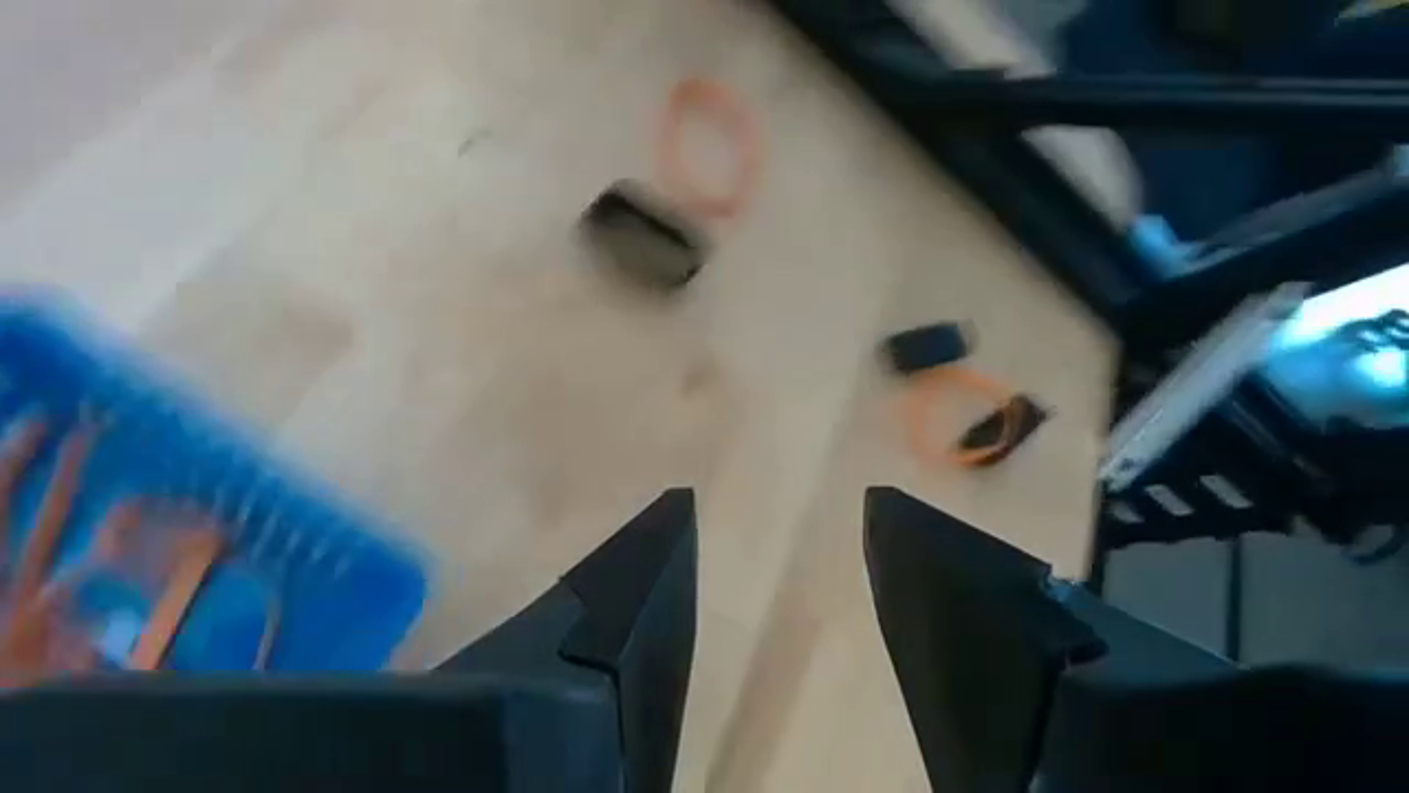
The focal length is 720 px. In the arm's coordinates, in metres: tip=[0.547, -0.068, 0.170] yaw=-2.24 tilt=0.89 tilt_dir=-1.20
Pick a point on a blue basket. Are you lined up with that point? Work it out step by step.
Blue basket: pixel (340, 576)
Spot straight below the gripper: (478, 618)
Offset right in the picture ~ -0.047 m
Offset up in the picture ~ 0.008 m
Picture right, in the arm's axes = (cos(yaw), sin(yaw)) = (cos(-2.24), sin(-2.24)) = (-0.620, -0.784)
Picture up, in the arm's axes = (-sin(yaw), cos(yaw)) = (0.784, -0.620)
Move = offset right * picture right + offset up * picture up = -0.047 * (-0.620, -0.784) + 0.008 * (0.784, -0.620) = (0.035, 0.032) m
Target = tip + move = (0.547, -0.068) + (0.035, 0.032) = (0.582, -0.036) m
Distance to move = sqrt(0.035**2 + 0.032**2) = 0.047 m
Lined up (within 0.02 m)? 0.047 >= 0.02, so no
